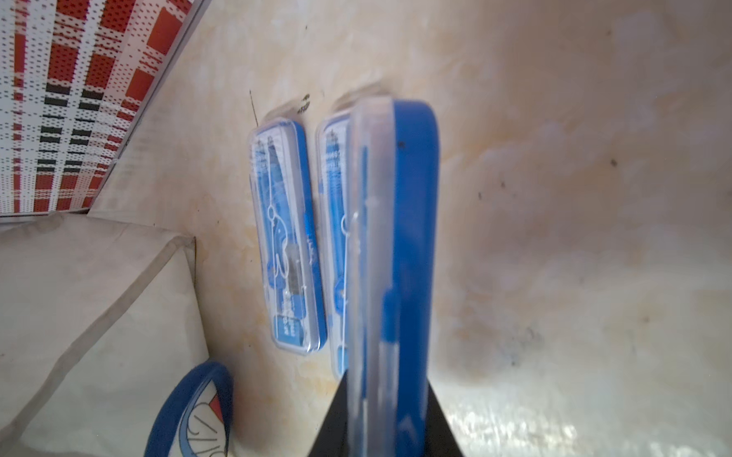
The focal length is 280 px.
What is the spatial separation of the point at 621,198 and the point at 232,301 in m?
0.303

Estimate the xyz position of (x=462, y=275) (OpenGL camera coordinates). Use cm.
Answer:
(5.0, -2.3, -13.9)

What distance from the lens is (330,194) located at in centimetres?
17.1

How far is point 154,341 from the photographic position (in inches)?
9.61

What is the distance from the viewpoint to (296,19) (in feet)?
0.652

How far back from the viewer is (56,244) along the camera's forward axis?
0.870 feet

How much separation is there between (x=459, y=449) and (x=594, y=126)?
0.377 ft

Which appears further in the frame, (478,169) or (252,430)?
(252,430)

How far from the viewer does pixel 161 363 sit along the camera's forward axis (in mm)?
241

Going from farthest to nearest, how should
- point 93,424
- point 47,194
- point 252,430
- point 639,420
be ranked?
1. point 47,194
2. point 252,430
3. point 93,424
4. point 639,420

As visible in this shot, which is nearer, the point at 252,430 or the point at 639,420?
the point at 639,420

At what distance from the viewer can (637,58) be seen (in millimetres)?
96

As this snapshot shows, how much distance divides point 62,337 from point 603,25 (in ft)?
1.137

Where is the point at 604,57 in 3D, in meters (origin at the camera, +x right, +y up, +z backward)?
(0.089, 0.059, -0.101)

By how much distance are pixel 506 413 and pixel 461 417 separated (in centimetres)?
2.4

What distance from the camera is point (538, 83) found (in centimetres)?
11.4

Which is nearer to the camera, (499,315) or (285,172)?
(499,315)

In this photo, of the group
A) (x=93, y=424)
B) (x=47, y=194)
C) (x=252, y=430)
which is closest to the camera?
(x=93, y=424)

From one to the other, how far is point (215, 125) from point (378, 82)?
0.630 feet

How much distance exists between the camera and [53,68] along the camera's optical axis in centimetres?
36.6

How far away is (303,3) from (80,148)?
0.563 metres

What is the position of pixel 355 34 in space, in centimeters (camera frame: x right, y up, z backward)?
(-0.6, 10.9, -16.9)

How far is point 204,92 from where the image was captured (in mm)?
285
